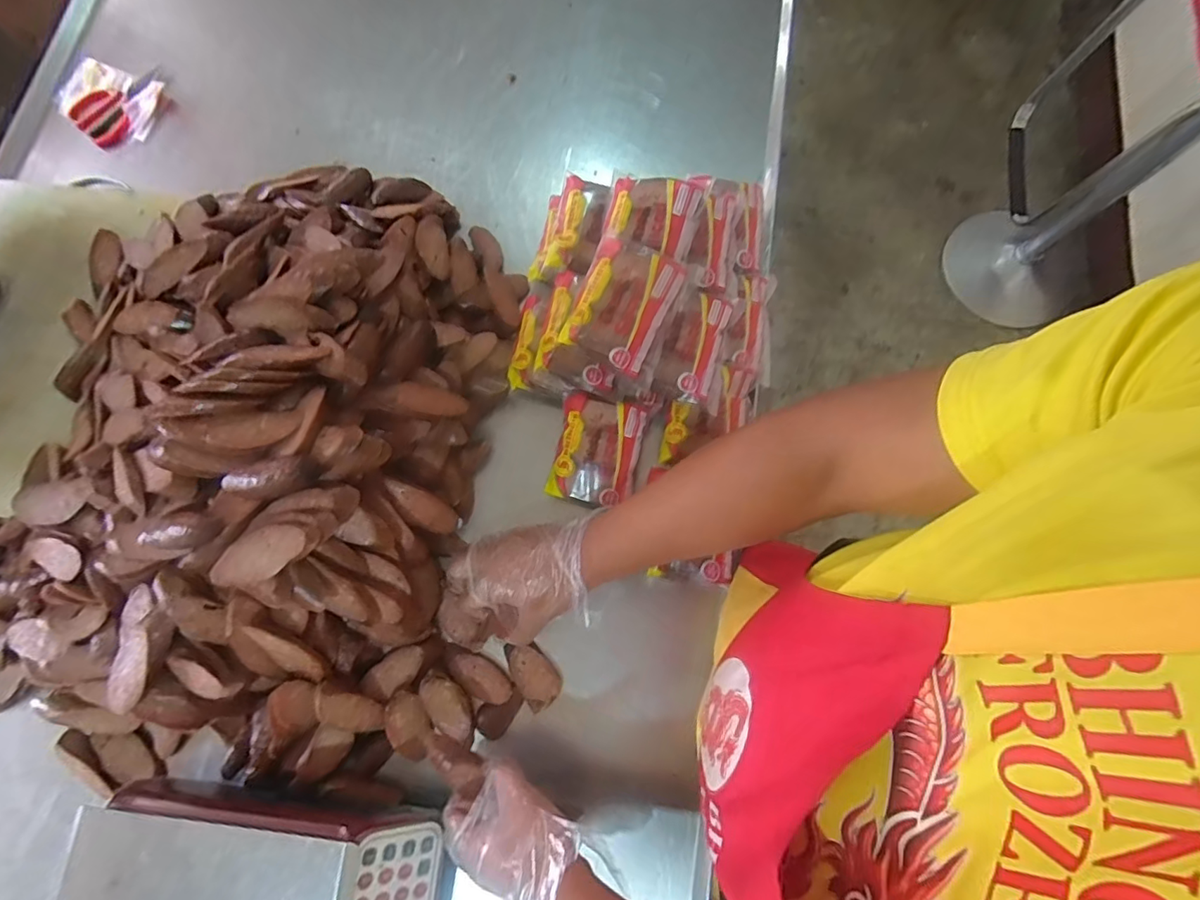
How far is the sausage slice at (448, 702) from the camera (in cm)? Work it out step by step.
Opposite edges: (432, 669), (470, 743)
Actual size ~ 9.1 cm
Apparent size = sqrt((470 - 432)**2 + (743 - 669)**2) = 83 px
Focal length ~ 530 px
Depth = focal length * actual size / apparent size = 530 * 9.1 / 83 = 58.1 cm
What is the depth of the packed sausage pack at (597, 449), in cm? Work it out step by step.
Opposite edges: (616, 402), (592, 506)
Actual size ~ 12.7 cm
Apparent size = sqrt((616 - 592)**2 + (506 - 402)**2) = 107 px
Depth = focal length * actual size / apparent size = 530 * 12.7 / 107 = 62.9 cm
